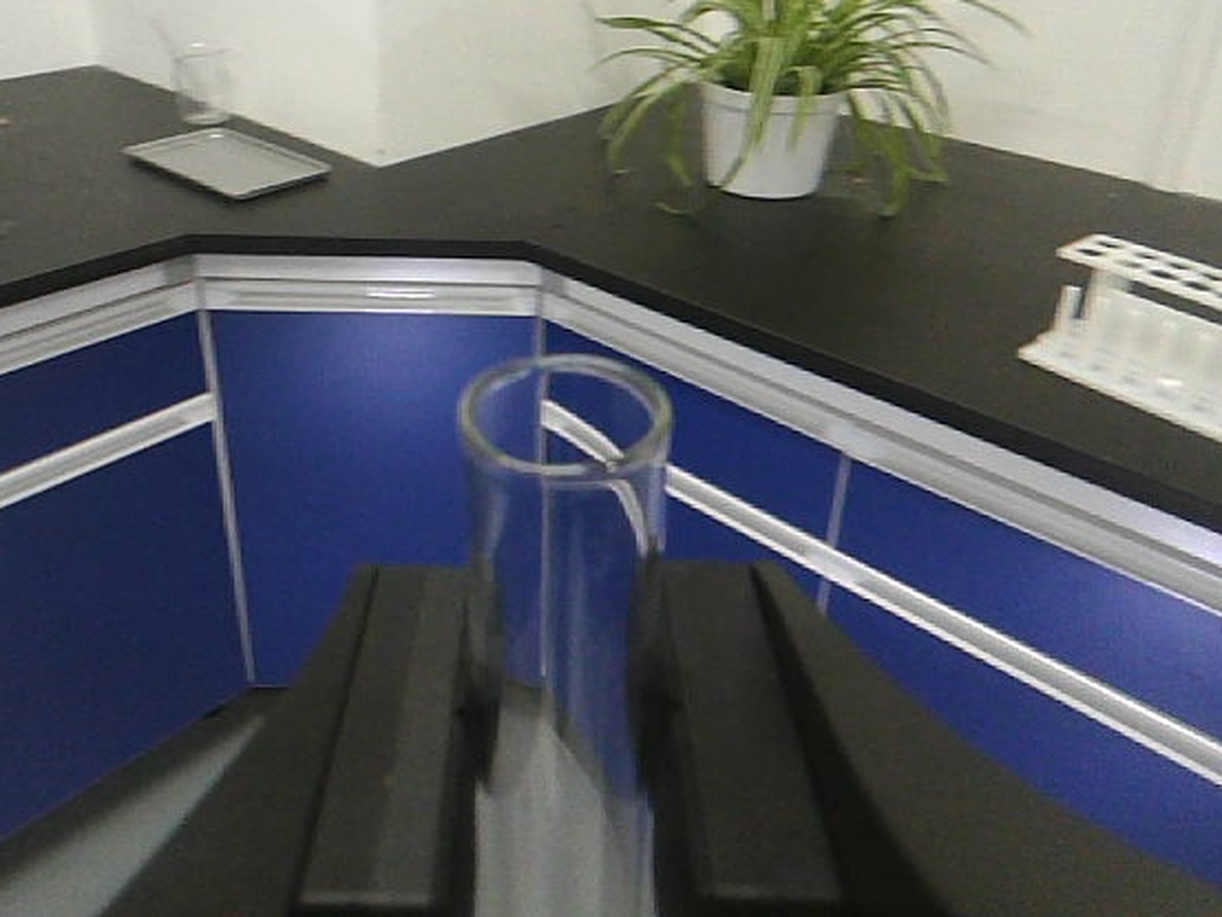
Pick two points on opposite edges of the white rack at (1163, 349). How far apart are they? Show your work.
Real size ≈ 12.9 cm
Endpoints: (1141, 407), (1198, 264)
Size in the image = sqrt((1198 - 1141)^2 + (407 - 264)^2) = 154 px
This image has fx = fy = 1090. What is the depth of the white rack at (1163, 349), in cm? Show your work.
Depth = focal length * real size / size in the image = 1090 * 12.9 / 154 = 91.3 cm
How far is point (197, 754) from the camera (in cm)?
145.7
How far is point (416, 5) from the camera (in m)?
1.323
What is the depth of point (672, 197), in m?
1.305
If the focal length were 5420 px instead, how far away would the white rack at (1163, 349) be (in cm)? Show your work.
Depth = focal length * real size / size in the image = 5420 * 12.9 / 154 = 454.0 cm
